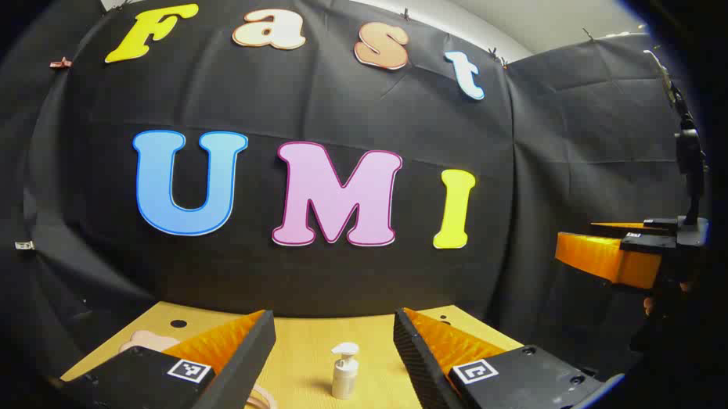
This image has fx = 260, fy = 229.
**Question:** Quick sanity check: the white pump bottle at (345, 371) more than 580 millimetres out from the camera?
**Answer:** no

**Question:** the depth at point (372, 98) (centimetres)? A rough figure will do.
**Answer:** about 71 centimetres

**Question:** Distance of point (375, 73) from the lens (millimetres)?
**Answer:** about 715 millimetres

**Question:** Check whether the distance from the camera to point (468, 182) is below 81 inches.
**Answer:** yes

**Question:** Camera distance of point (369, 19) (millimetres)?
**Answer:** about 701 millimetres

